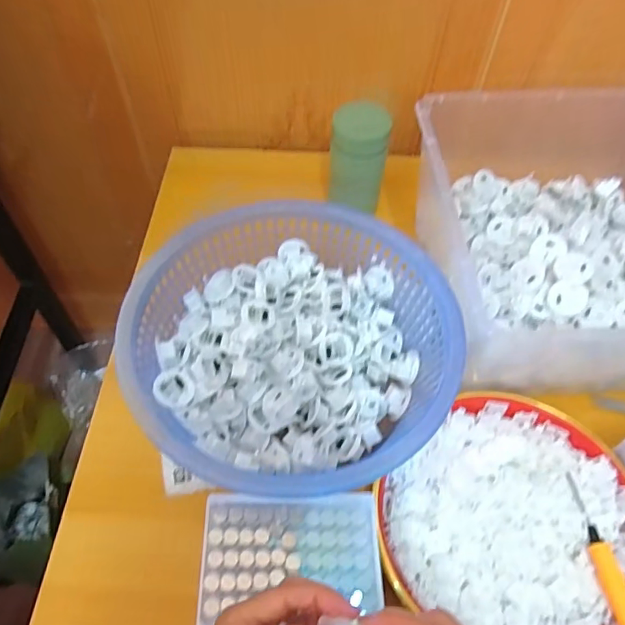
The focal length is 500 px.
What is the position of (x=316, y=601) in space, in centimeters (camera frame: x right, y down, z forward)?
(0.2, 16.2, 26.8)

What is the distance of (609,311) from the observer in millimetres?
475

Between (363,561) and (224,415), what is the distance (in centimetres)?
15.7

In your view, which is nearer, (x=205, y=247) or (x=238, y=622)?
(x=238, y=622)

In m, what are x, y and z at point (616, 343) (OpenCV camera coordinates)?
(0.281, 0.030, 0.475)

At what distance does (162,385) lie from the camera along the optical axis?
39.8 centimetres

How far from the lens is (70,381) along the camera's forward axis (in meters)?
0.934

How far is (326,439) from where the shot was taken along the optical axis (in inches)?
17.12

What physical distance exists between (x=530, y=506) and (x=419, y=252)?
0.767 feet

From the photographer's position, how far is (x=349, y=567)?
1.153 ft

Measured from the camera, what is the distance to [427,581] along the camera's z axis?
0.374 metres

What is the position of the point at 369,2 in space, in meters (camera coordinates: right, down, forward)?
(0.062, -0.346, 0.591)

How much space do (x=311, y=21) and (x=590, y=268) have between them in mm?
416

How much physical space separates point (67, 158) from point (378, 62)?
1.543 feet

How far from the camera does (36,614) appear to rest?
360 mm

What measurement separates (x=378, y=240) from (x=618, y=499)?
0.302 m

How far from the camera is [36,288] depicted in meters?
0.814

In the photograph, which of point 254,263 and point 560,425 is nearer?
point 560,425

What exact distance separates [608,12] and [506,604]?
62.9 cm

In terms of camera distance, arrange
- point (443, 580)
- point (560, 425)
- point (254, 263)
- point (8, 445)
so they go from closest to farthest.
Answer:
1. point (443, 580)
2. point (560, 425)
3. point (254, 263)
4. point (8, 445)

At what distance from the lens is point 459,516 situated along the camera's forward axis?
1.314 ft

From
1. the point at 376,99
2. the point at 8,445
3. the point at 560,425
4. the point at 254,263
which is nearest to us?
the point at 560,425
